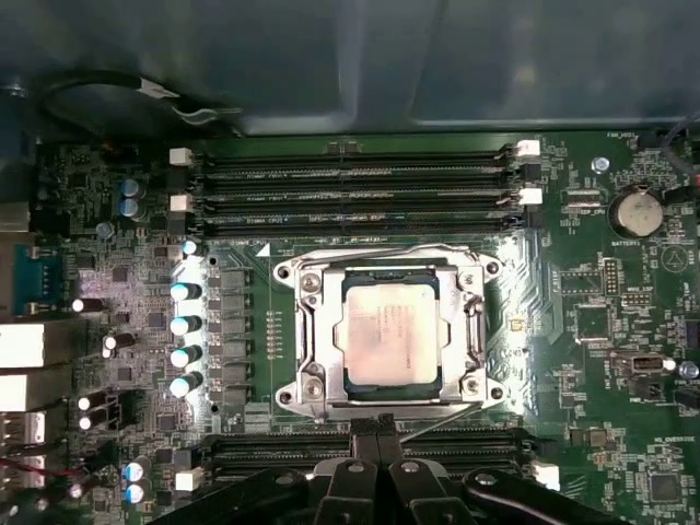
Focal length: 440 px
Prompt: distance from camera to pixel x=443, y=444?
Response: About 18.9 cm.

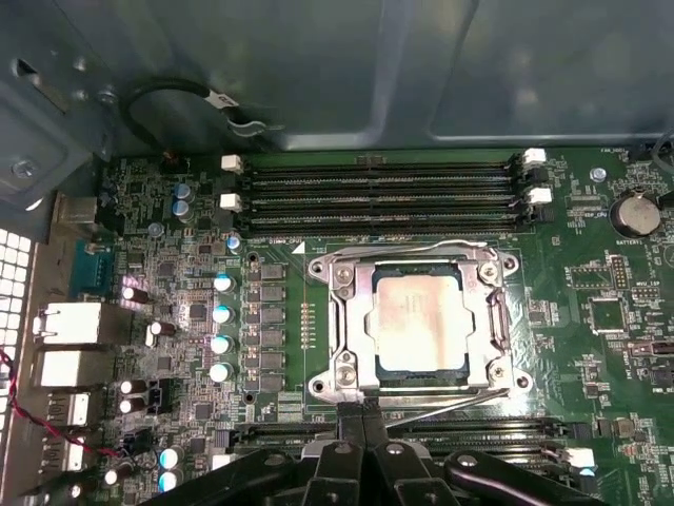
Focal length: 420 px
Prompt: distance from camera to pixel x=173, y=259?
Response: About 20.7 cm.

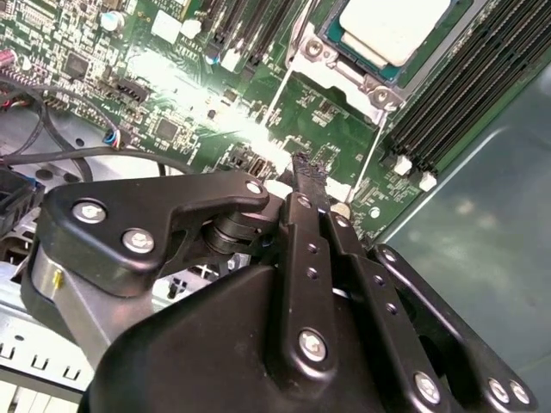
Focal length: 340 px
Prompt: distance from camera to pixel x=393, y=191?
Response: About 22.9 cm.

